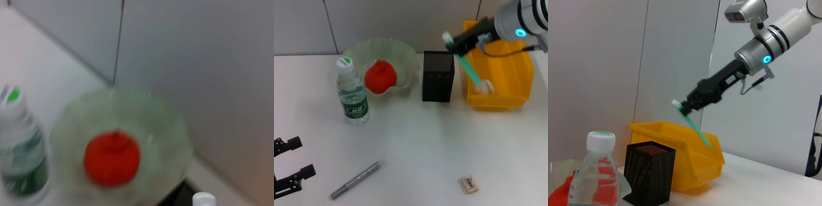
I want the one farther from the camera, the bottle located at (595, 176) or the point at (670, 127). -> the point at (670, 127)
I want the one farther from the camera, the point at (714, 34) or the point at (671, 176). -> the point at (714, 34)
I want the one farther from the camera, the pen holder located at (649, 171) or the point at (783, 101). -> the point at (783, 101)
